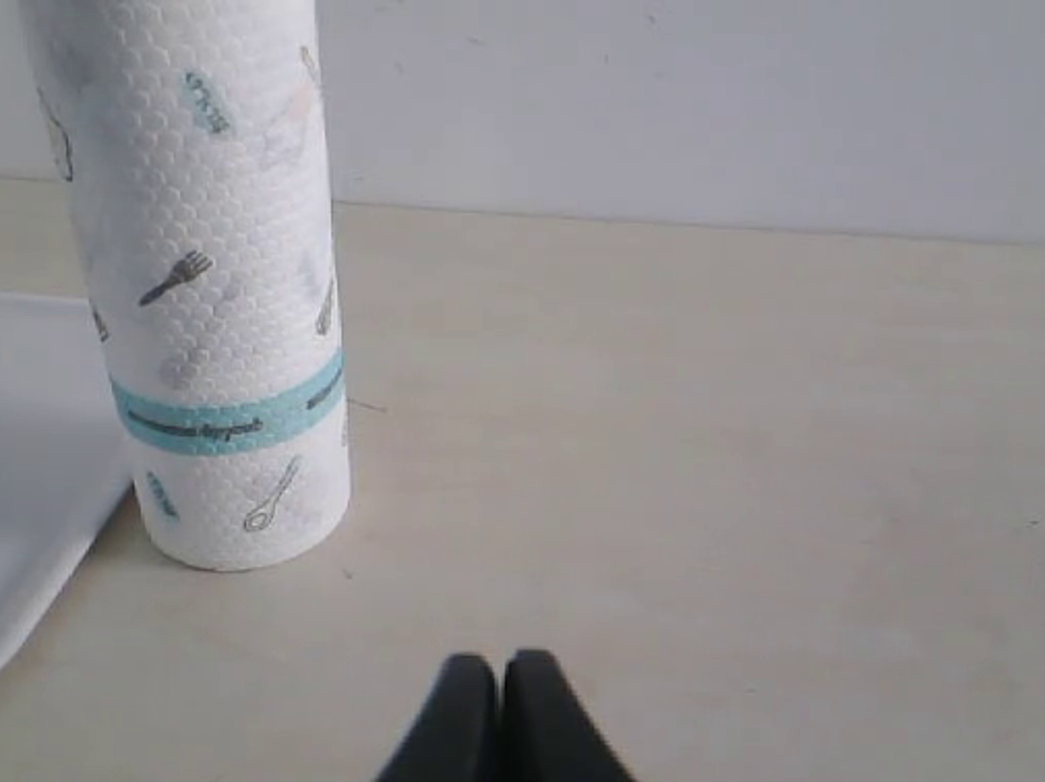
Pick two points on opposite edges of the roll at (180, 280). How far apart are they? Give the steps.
Real span ≈ 7.9 cm
Edge pixels: (87, 289), (336, 267)
Apparent span = √((336 − 87)² + (289 − 267)²) = 250 px
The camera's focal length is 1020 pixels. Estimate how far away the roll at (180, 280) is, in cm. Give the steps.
Distance from the camera = focal length × real span ÷ apparent span = 1020 × 7.9 ÷ 250 = 32.2 cm
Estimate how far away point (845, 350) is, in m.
0.531
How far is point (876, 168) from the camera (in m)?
0.620
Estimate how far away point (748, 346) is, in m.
0.534
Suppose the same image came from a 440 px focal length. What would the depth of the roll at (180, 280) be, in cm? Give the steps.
Distance from the camera = focal length × real span ÷ apparent span = 440 × 7.9 ÷ 250 = 13.9 cm
